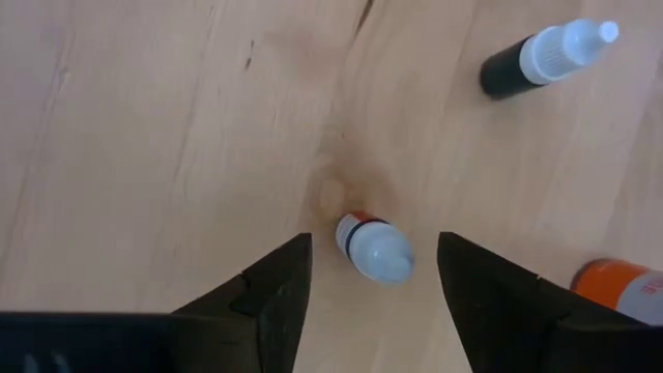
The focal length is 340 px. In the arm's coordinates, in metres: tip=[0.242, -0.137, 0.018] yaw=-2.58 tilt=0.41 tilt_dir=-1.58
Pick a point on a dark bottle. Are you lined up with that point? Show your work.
Dark bottle: pixel (544, 57)
Spot straight below the gripper: (365, 248)
Offset right in the image ≈ 0.057 m
Offset up in the image ≈ 0.062 m
Image right, in the arm's axes = (cos(yaw), sin(yaw)) = (cos(-2.58), sin(-2.58)) = (-0.846, -0.533)
Image up, in the arm's axes = (-sin(yaw), cos(yaw)) = (0.533, -0.846)
Move = offset right × image right + offset up × image up = 0.057 × (-0.846, -0.533) + 0.062 × (0.533, -0.846) = (-0.015, -0.083) m
Target = tip + move = (0.242, -0.137) + (-0.015, -0.083) = (0.227, -0.220) m
Length of the move = √((-0.015)² + (-0.083)²) = 0.084 m
Lined up (within 0.02 m)? 0.084 ≥ 0.02, so no
